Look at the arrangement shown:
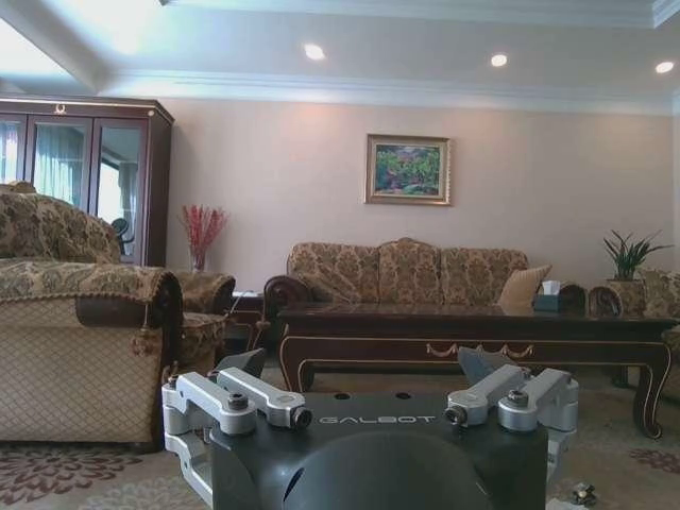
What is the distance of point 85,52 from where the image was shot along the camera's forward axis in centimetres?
341.4

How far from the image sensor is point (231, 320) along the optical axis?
242.0 cm

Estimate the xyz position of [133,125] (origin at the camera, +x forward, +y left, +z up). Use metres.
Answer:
(3.301, 1.663, 1.068)

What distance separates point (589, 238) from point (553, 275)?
0.524m

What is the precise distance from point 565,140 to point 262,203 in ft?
9.308

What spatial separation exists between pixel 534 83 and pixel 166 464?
4042 mm

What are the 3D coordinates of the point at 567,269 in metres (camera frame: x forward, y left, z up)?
(3.762, -2.037, -0.083)

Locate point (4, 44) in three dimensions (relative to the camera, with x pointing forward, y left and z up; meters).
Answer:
(2.944, 2.395, 1.532)

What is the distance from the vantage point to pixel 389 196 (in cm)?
376.1

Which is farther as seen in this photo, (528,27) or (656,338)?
(528,27)

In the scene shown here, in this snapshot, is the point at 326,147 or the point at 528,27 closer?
the point at 528,27

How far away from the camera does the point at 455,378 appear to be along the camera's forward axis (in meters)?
2.697

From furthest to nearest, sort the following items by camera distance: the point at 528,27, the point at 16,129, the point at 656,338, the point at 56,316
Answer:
the point at 16,129 > the point at 528,27 > the point at 656,338 > the point at 56,316

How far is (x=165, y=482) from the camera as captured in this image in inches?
49.21

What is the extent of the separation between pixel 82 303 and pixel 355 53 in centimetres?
288.1

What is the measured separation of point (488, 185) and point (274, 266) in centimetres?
205.6

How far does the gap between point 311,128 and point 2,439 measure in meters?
3.090

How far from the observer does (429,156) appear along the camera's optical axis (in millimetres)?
3783

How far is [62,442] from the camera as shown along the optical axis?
4.936ft

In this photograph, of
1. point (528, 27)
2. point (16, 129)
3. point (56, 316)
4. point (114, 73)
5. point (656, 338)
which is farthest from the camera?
point (114, 73)

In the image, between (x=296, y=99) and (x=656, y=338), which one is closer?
(x=656, y=338)

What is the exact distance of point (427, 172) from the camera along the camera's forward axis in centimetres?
377.9

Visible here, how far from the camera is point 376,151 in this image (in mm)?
3770
